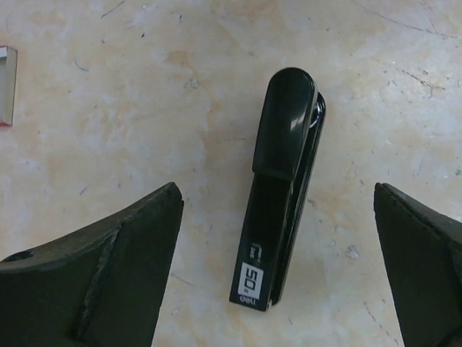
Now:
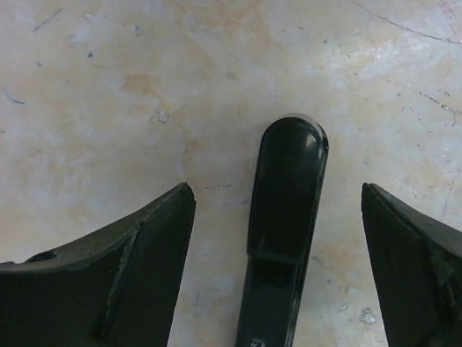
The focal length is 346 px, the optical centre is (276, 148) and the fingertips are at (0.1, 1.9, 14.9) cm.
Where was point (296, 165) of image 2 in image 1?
[293, 100]
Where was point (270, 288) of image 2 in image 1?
[268, 200]
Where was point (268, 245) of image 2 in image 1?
[268, 163]
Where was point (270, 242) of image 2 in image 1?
[270, 160]
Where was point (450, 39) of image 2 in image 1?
[429, 30]
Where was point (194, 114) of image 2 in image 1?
[219, 82]
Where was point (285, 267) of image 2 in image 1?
[281, 182]
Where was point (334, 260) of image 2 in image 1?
[326, 203]
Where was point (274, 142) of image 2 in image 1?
[278, 83]
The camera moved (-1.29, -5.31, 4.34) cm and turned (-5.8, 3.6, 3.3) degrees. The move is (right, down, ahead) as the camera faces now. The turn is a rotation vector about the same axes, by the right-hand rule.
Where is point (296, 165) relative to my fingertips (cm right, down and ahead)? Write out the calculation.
Same point in image 1: (293, 100)
Lens distortion: small
Corrected for the turn = (293, 100) rotated by (5.8, -3.6, -3.3) degrees = (267, 63)
Shift in y = 63 - 165 = -102 px
Pixels from centre = 63 - 148 = -85 px
Depth = (focal length × move down - pixels from centre × move ahead) / shift = (346 × (-5.31) - (-85) × 4.34) / (-102) = (-1837.26 - (-368.9)) / (-102) = -1468.36 / (-102) = 14.4 cm
Right of the camera = (x - centre x) × depth / focal length = (296 - 276) × 14.4 / 346 = 0.8 cm
Down from the camera = (y - centre y) × depth / focal length = (165 - 148) × 14.4 / 346 = 0.7 cm
Offset = (right, down, depth) - fingertips = (0.8, 0.7, 14.4) - (0.1, 1.9, 14.9) = (0.7, -1.2, -0.5) cm
Would the fingertips close on that exact spot? maybe
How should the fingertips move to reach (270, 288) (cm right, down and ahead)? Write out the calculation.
Same point in image 1: (268, 200)
Lens distortion: small
Corrected for the turn = (268, 200) rotated by (5.8, -3.6, -3.3) degrees = (248, 166)
Shift in y = 166 - 288 = -122 px
Pixels from centre = 166 - 148 = 18 px
Depth = (focal length × move down - pixels from centre × move ahead) / shift = (346 × (-5.31) - 18 × 4.34) / (-122) = (-1837.26 - 78.12) / (-122) = -1915.38 / (-122) = 15.7 cm
Right of the camera = (x - centre x) × depth / focal length = (270 - 276) × 15.7 / 346 = -0.3 cm
Down from the camera = (y - centre y) × depth / focal length = (288 - 148) × 15.7 / 346 = 6.4 cm
Offset = (right, down, depth) - fingertips = (-0.3, 6.4, 15.7) - (0.1, 1.9, 14.9) = (-0.4, 4.5, 0.8) cm
Would the fingertips close on that exact spot? no
